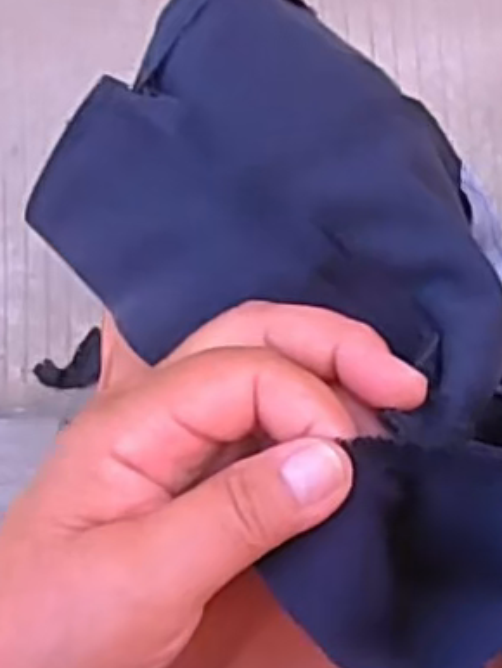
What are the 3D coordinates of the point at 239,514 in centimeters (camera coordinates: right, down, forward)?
(-0.3, 4.6, 26.1)

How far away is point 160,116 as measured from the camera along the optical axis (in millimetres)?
339

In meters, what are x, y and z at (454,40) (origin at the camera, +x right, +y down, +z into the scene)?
(0.187, -0.268, 0.941)

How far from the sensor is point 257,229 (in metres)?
0.319

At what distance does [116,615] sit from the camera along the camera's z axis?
257 mm

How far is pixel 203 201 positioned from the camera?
32.8cm

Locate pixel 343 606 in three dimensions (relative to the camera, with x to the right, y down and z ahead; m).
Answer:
(0.025, 0.072, 0.270)

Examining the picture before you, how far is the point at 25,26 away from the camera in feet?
3.381

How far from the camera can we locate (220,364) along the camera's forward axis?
0.275 m

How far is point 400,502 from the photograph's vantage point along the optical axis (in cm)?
28.5

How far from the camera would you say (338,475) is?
0.266 m

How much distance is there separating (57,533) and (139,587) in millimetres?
27

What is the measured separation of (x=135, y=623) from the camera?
26.0cm
